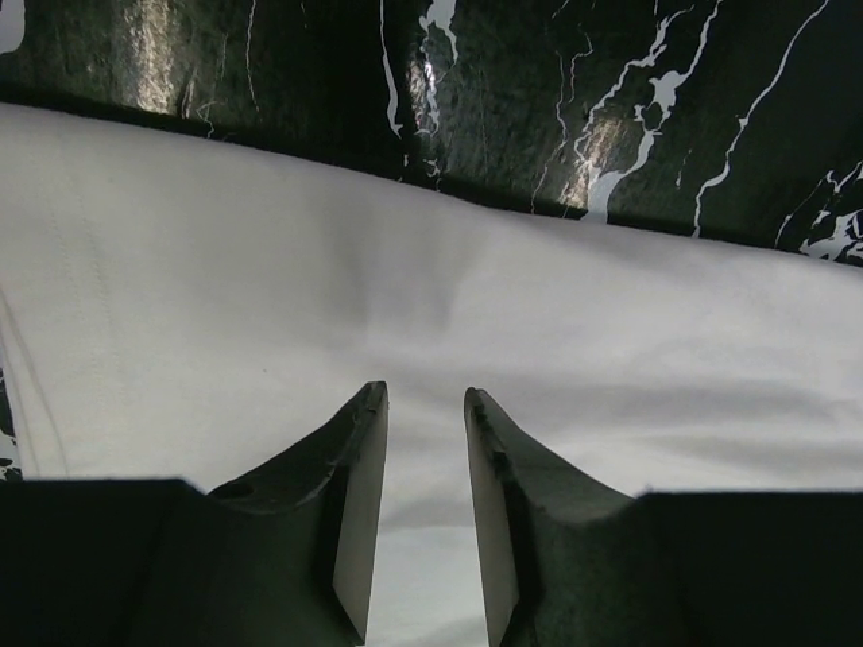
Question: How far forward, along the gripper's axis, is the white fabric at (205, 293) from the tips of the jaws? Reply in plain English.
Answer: 1.9 cm or so.

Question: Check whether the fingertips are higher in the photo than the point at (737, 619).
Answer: Yes.

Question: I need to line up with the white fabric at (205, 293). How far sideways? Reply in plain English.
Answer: Estimate: 6.1 cm to the left.

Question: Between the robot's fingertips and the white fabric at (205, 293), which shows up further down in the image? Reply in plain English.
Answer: In the image, the robot's fingertips appear further down.

